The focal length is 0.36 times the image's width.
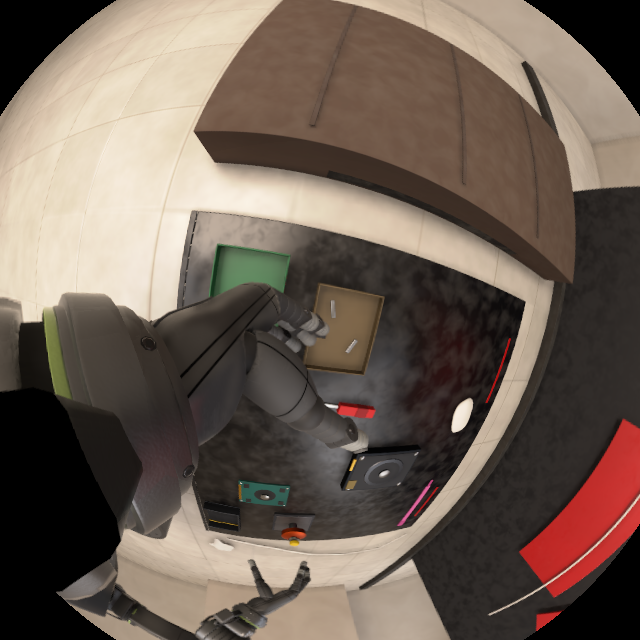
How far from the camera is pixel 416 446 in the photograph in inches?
23.48

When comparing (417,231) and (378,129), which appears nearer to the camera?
(378,129)

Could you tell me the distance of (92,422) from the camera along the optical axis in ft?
0.039

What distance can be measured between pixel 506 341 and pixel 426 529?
1.236 m

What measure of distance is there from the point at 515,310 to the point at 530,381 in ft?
1.347

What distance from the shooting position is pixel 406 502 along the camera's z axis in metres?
0.699

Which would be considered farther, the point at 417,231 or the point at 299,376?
the point at 417,231

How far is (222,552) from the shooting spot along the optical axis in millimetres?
696

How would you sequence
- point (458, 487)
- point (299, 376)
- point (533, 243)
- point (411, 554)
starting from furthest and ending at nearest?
point (411, 554) → point (458, 487) → point (533, 243) → point (299, 376)

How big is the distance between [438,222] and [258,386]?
0.579 metres

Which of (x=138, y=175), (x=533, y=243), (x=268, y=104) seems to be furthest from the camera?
(x=533, y=243)

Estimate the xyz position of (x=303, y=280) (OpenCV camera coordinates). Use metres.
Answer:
(-0.033, -0.080, 0.457)

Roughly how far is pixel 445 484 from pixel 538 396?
1.850ft

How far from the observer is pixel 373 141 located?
29.4 centimetres

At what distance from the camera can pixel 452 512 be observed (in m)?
0.807

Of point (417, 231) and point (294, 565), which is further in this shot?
point (294, 565)

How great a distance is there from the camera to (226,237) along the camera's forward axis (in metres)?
0.416

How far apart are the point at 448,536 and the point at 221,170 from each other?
192.1 centimetres

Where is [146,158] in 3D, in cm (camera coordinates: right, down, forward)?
(-42.7, -39.7, 34.5)

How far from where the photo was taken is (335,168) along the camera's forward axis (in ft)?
1.221

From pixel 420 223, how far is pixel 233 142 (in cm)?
43.8

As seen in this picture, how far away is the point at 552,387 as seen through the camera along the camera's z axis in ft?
1.858

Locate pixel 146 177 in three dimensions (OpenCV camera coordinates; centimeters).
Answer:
(-41.5, -34.1, 35.9)
